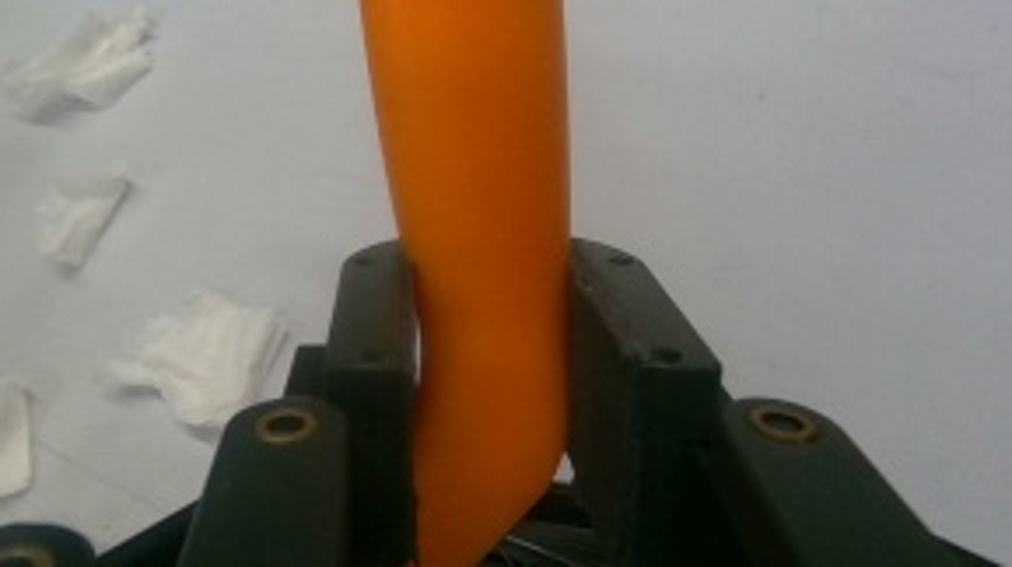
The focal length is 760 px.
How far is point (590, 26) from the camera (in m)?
0.23
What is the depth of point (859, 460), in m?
0.07
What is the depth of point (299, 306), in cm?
21.7
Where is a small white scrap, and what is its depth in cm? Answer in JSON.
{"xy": [211, 344], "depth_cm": 21.4}
